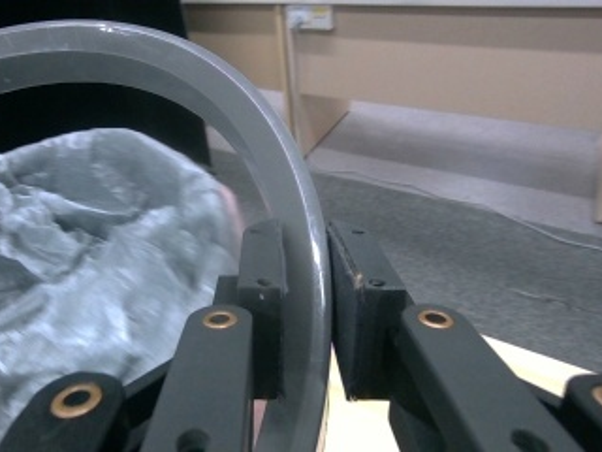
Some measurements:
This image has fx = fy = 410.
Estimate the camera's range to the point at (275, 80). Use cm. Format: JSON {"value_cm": 175}
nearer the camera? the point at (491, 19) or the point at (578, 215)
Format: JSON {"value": "point at (491, 19)"}
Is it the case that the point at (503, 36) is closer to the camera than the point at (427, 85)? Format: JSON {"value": true}
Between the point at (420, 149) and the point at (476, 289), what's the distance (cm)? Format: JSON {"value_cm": 83}
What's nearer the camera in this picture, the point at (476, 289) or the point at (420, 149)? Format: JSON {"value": "point at (476, 289)"}
